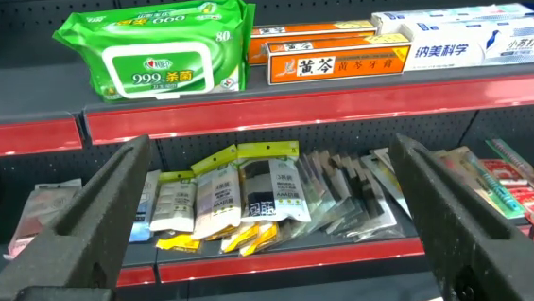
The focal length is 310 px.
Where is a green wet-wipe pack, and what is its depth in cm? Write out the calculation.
Position in the image: (163, 51)
Edge pixels: (84, 60), (248, 41)
Span in pixels = √((248 - 84)² + (60 - 41)²) = 165 px
Physical span ≈ 18.7 cm
Distance from the camera = focal length · physical span / span in pixels = 310 · 18.7 / 165 = 35.1 cm
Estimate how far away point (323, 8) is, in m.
0.610
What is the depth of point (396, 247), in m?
0.699
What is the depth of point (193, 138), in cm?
79.6
